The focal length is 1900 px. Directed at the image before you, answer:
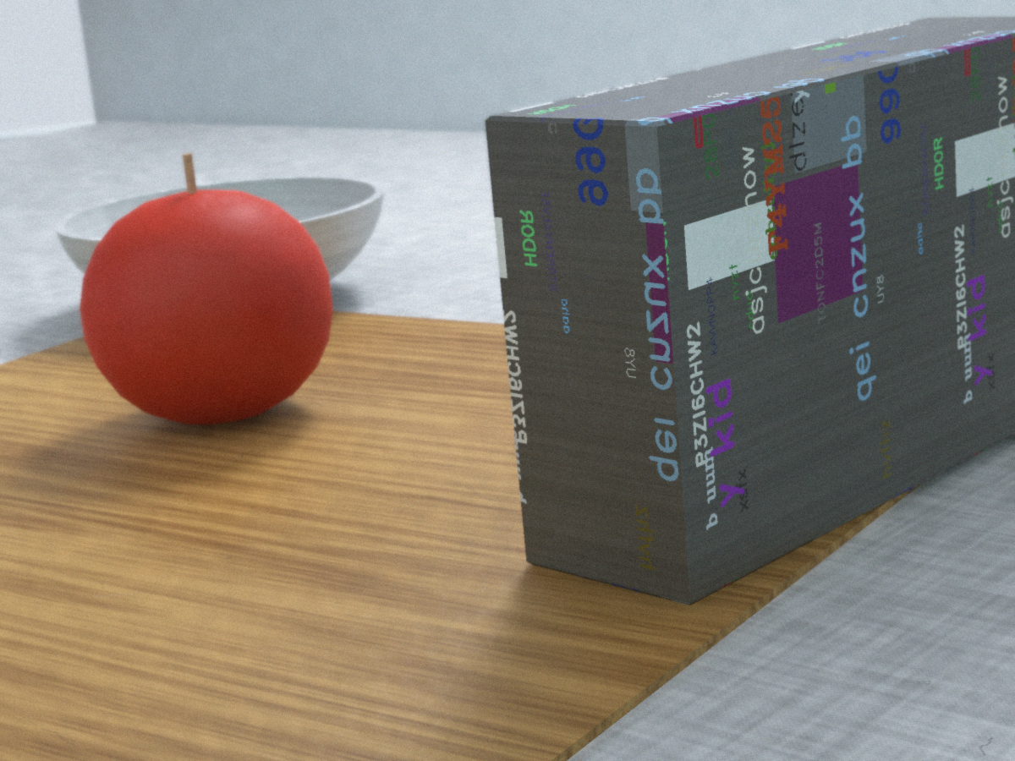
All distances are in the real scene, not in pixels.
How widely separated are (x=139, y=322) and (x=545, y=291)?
149 mm

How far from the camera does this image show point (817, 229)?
36.3 cm

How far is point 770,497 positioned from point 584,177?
7.3 cm

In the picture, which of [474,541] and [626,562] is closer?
[626,562]

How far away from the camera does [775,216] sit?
13.90 inches

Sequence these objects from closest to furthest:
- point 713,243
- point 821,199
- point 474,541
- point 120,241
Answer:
point 713,243
point 821,199
point 474,541
point 120,241

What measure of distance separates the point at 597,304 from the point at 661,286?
0.64 inches

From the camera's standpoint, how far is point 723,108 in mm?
339

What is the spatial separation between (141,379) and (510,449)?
0.10 m

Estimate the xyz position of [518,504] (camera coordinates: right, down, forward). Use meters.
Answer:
(0.002, 0.027, 0.414)

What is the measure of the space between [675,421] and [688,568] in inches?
1.11

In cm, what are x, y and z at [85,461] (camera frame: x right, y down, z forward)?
(-10.6, 2.0, 47.6)

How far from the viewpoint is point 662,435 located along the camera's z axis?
343mm

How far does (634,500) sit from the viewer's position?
1.155ft

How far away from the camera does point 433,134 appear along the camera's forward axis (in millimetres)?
1015

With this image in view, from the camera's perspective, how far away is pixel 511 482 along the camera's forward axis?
42.9cm

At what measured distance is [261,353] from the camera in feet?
1.55

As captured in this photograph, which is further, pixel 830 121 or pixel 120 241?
pixel 120 241

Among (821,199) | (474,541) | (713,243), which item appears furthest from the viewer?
(474,541)

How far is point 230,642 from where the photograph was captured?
35.3cm

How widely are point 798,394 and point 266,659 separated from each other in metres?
0.11

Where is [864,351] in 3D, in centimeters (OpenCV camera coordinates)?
(7.1, -0.6, 38.0)
